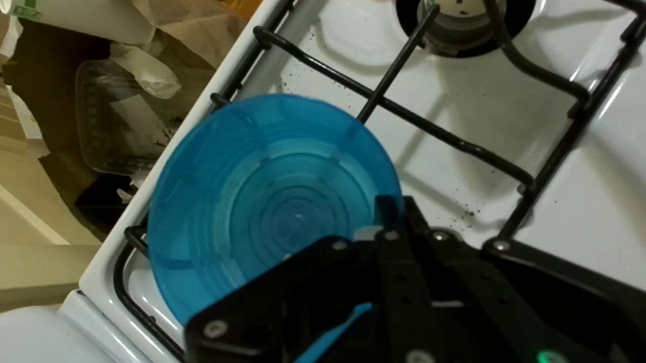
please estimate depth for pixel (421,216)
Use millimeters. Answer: 145mm
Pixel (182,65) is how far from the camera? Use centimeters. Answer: 47.1cm
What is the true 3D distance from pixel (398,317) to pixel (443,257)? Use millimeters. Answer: 39mm
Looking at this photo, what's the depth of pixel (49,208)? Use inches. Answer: 36.0in
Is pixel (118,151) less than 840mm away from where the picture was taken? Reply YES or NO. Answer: YES
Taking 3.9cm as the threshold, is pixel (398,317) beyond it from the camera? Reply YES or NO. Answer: YES
